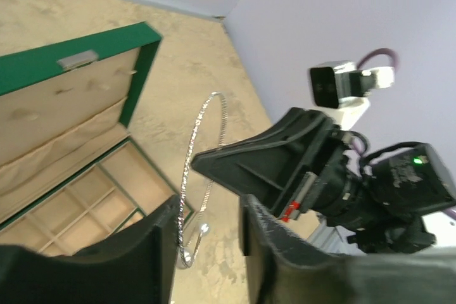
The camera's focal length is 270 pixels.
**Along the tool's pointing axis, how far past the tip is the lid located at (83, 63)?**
I'd say 123 mm.

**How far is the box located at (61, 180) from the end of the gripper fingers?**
approx 264 mm

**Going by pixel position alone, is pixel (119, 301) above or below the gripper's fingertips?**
In the image, pixel (119, 301) is below the gripper's fingertips.

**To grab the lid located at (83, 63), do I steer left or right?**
Left.

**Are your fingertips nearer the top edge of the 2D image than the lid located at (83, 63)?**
No.

